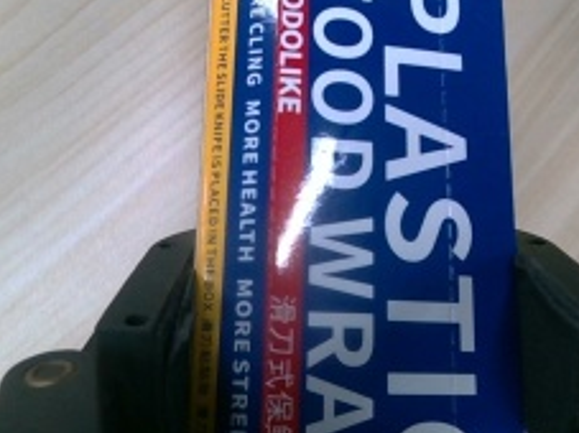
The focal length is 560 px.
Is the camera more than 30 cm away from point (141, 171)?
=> No
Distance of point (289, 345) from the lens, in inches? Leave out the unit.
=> 3.4
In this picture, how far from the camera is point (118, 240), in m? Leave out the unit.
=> 0.194
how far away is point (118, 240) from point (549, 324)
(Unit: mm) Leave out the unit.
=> 150
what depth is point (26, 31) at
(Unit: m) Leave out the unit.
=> 0.196
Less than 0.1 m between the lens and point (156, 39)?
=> No
